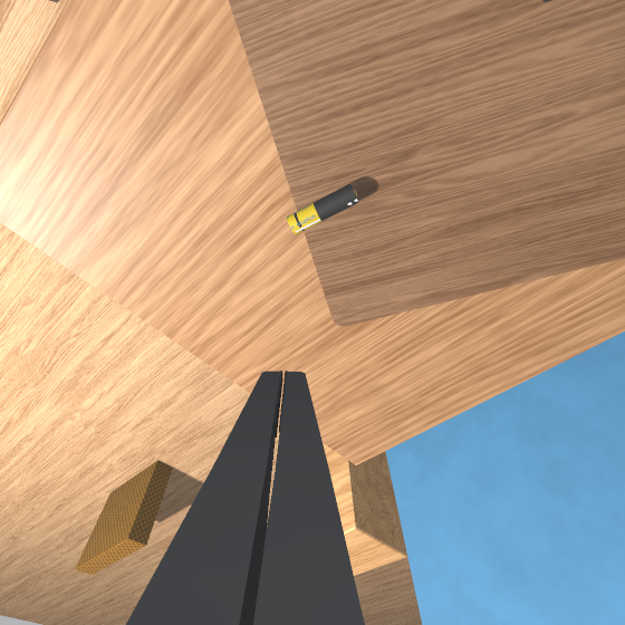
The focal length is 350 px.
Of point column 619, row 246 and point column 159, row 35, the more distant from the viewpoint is point column 619, row 246.
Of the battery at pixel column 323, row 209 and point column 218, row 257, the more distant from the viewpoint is point column 218, row 257.
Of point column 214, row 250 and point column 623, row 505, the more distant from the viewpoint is point column 623, row 505.
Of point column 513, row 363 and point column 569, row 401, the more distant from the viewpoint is point column 569, row 401.
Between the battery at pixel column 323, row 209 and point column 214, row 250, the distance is 0.120m.
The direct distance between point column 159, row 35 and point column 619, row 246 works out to 0.456m.
